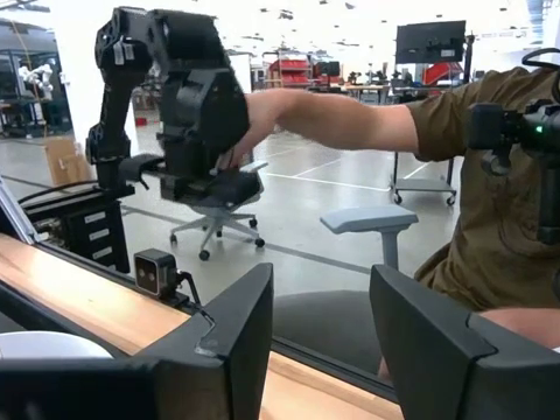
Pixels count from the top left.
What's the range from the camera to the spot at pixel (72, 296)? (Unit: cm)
approx. 47.4 centimetres
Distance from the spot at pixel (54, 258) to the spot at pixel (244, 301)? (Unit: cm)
approx. 60.3 centimetres
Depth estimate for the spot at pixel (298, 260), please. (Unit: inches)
approx. 89.1 inches
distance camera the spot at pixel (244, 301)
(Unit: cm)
approx. 7.8 centimetres
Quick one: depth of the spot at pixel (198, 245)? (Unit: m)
approx. 2.459 metres
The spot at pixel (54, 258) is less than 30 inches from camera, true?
yes
